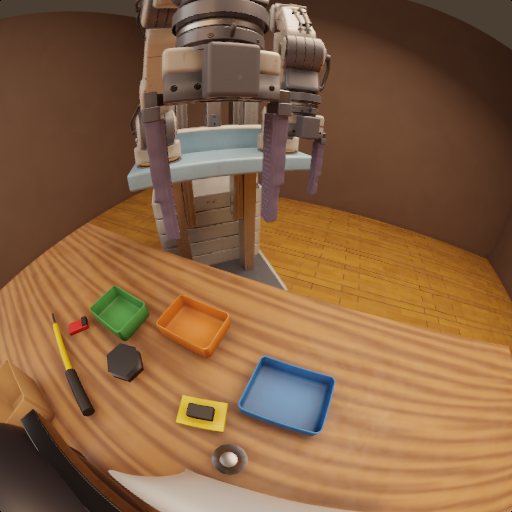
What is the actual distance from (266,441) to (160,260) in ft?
1.689

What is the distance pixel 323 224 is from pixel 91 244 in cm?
188.3

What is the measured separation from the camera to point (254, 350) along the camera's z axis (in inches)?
14.84

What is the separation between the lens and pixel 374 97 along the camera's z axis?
1473mm

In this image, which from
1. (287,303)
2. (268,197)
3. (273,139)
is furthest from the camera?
(287,303)

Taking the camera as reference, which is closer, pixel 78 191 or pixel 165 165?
pixel 165 165

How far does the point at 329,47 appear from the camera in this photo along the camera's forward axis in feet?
4.349

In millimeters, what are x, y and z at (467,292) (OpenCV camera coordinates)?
(1857, 320, 1249)

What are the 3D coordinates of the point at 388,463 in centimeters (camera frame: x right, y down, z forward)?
(21.0, 32.9, 18.4)

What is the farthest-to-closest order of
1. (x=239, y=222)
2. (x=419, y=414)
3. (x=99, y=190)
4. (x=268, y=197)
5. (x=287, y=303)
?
(x=99, y=190), (x=239, y=222), (x=287, y=303), (x=419, y=414), (x=268, y=197)

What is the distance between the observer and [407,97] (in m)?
1.317

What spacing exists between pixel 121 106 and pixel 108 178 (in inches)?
36.89

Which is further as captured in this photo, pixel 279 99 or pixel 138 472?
pixel 138 472

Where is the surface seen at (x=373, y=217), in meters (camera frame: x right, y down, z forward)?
(1.320, -0.432, 2.177)

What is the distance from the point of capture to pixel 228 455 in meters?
0.206

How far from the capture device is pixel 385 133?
1.634 meters

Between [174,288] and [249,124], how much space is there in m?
0.619

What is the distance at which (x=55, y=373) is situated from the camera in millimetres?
267

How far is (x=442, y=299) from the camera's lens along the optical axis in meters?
1.214

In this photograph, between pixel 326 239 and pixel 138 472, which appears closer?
pixel 138 472

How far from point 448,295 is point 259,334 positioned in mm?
1753

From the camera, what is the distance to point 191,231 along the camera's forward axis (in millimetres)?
989

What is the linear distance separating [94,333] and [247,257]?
30.92 inches
